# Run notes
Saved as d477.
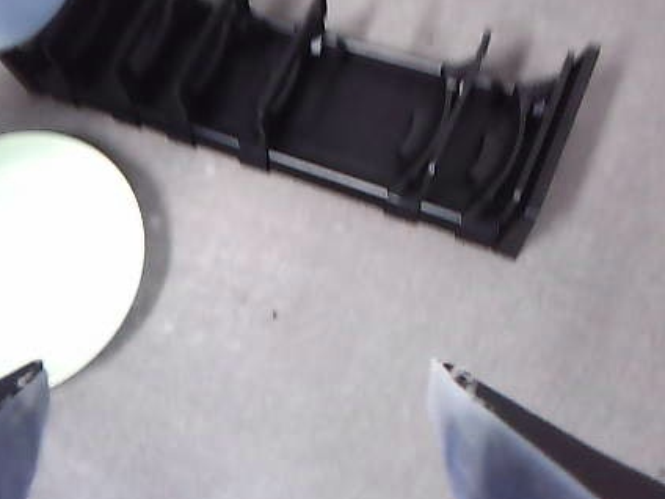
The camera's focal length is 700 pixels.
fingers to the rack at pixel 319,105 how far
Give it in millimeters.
410

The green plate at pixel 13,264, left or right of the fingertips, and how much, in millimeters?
178 to the left

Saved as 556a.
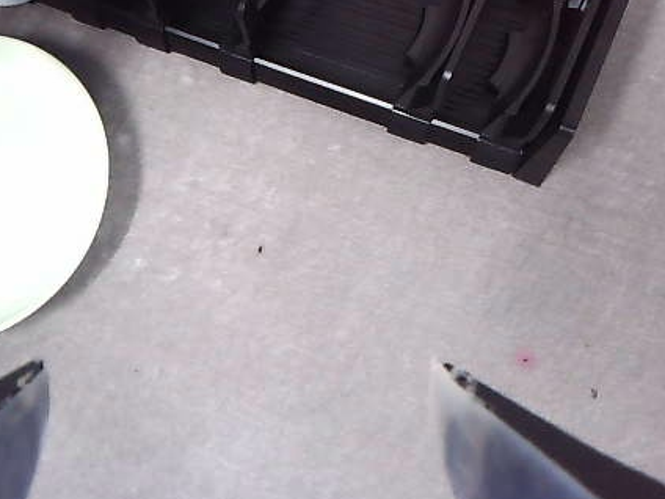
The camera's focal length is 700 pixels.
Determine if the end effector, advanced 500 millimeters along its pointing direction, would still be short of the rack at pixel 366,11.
No

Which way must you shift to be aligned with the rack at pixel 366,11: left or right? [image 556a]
right

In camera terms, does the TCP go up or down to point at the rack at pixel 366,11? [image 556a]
up

